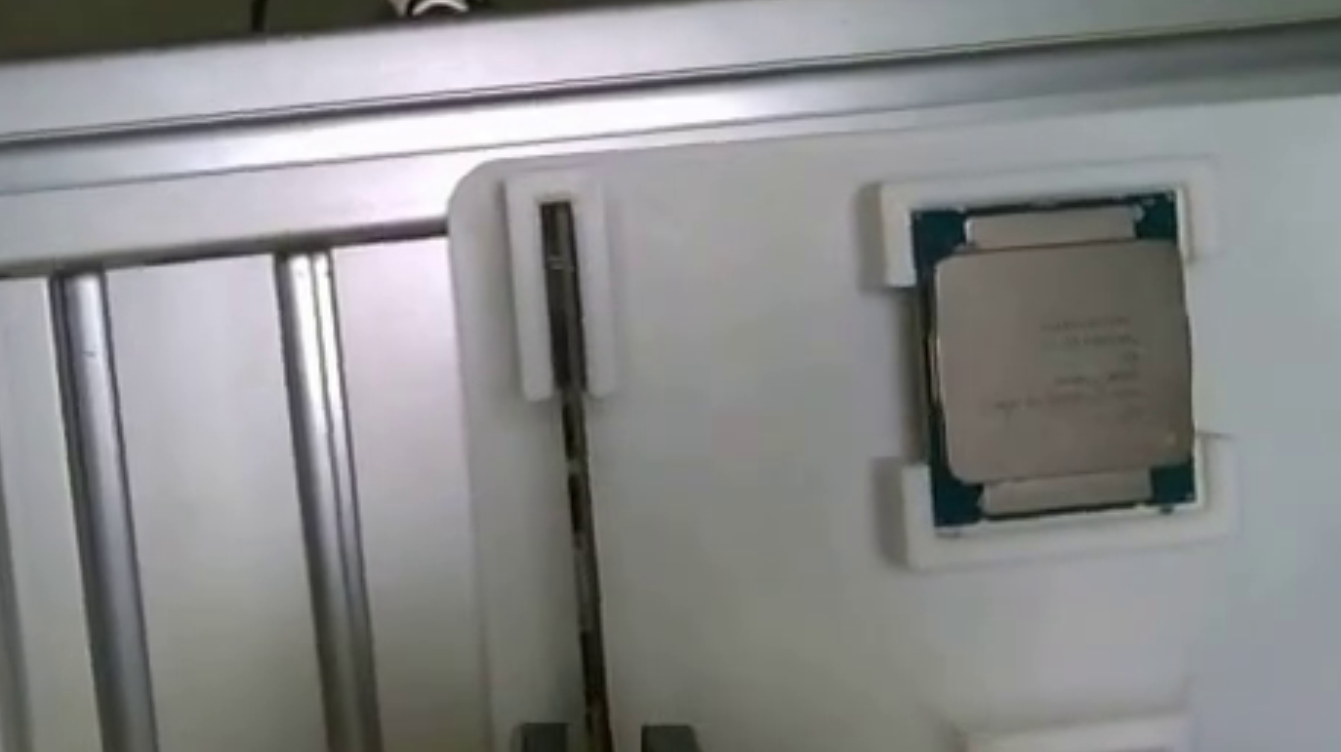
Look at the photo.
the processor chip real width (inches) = 2
